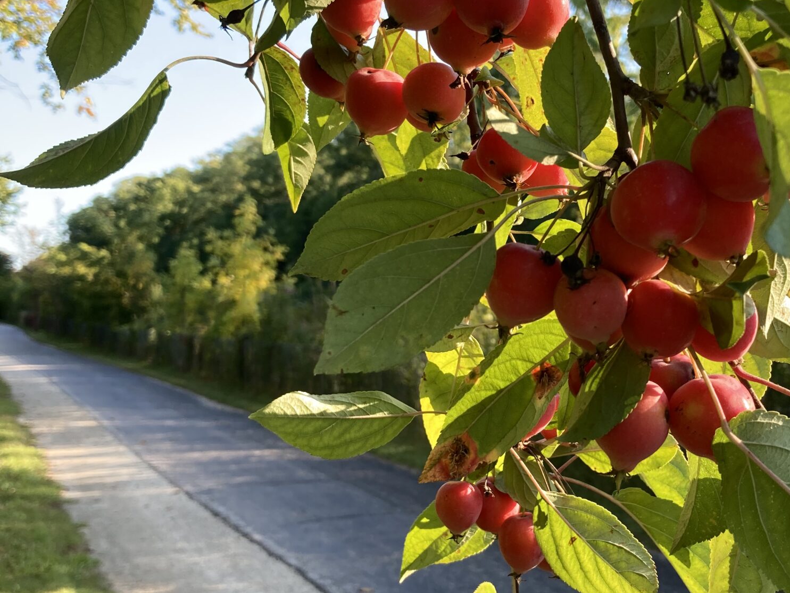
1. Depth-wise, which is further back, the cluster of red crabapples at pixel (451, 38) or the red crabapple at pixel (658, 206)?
the cluster of red crabapples
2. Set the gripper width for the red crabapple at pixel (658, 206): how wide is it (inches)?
around 0.9 inches
